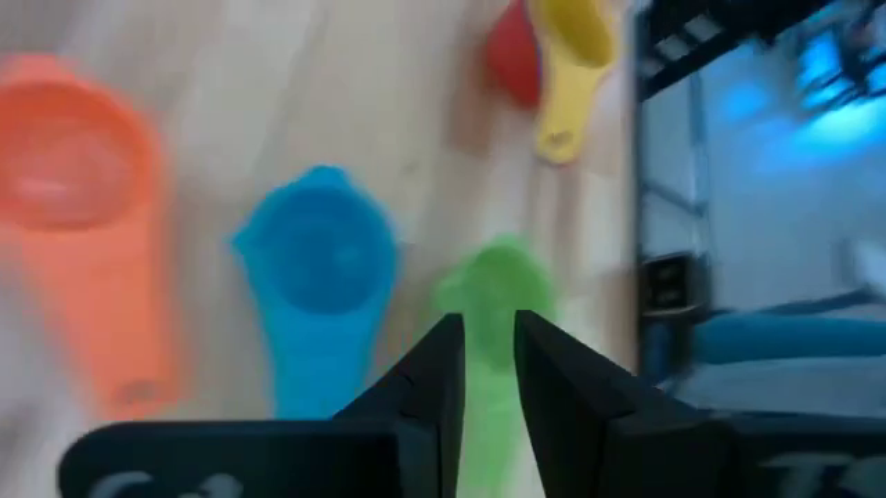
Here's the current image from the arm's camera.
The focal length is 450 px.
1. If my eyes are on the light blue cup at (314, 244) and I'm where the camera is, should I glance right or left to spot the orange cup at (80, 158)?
Left
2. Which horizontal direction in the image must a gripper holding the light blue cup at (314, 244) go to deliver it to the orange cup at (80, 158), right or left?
Left
